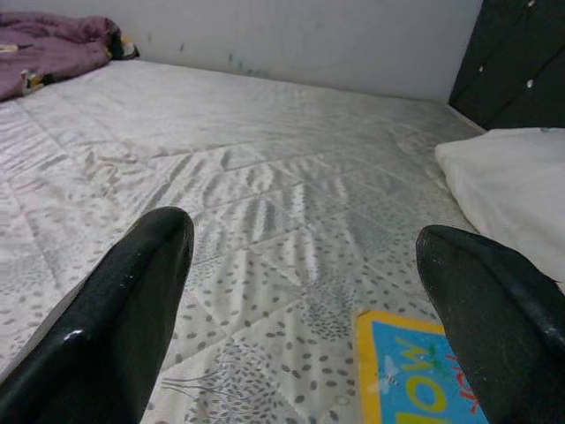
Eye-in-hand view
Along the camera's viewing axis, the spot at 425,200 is 63.5 cm out.
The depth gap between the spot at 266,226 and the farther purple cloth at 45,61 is 52.8 cm.
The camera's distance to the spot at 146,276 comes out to 6.8 cm.
